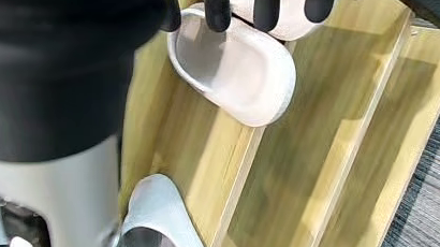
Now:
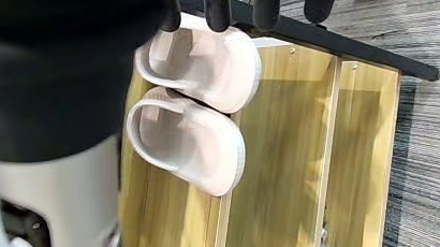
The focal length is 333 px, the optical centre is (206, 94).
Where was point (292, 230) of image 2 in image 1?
[308, 183]
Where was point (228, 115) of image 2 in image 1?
[282, 42]
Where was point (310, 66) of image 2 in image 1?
[373, 17]
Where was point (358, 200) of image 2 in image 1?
[380, 172]
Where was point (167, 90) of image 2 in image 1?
hidden
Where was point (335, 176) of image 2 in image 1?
[360, 144]
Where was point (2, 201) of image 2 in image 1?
on the gripper
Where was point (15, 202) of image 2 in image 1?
on the gripper
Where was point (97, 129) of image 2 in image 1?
on the gripper
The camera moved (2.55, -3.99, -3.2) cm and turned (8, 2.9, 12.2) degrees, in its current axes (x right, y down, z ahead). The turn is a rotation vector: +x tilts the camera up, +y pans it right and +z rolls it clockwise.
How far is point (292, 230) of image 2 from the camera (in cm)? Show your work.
In image 1: (308, 183)
Lens distortion: small
Corrected for the turn = (308, 183) rotated by (-8, -2.9, -12.2) degrees = (316, 210)
Parallax in x = 316 - 292 = 24 px
Pixels from centre = 316 - 206 = 110 px
Depth = (focal length × move right - pixels from centre × move ahead) / parallax = (333 × 2.55 - 110 × (-3.2)) / 24 = (849.15 - (-352)) / 24 = 1201.15 / 24 = 50.0 cm
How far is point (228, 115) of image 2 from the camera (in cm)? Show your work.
In image 1: (282, 42)
Lens distortion: small
Corrected for the turn = (282, 42) rotated by (-8, -2.9, -12.2) degrees = (256, 76)
Parallax in y = 76 - 115 = -39 px
Pixels from centre = 76 - 94 = -18 px
Depth = (focal length × move down - pixels from centre × move ahead) / parallax = (333 × (-3.99) - (-18) × (-3.2)) / (-39) = (-1328.67 - 57.6) / (-39) = -1386.27 / (-39) = 35.5 cm
